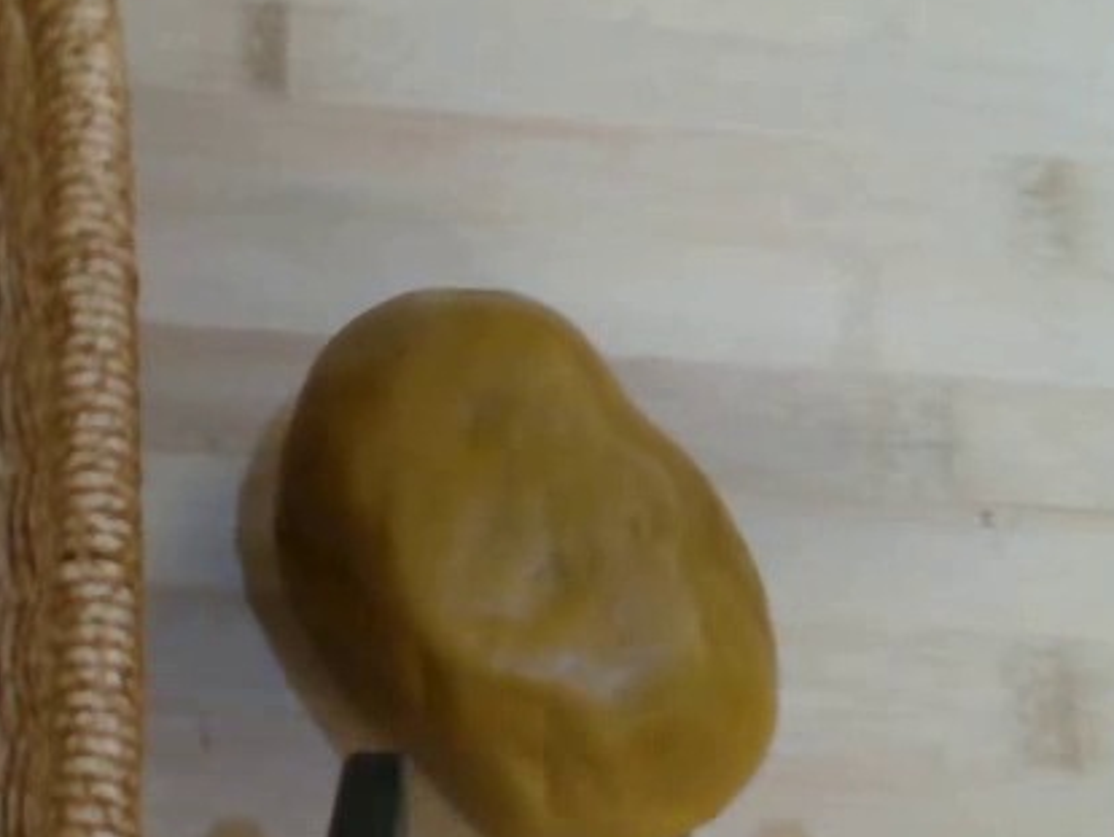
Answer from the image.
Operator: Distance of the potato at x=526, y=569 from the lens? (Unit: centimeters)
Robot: 22.4 centimeters.
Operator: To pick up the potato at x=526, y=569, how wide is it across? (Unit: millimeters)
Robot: 90 millimeters.
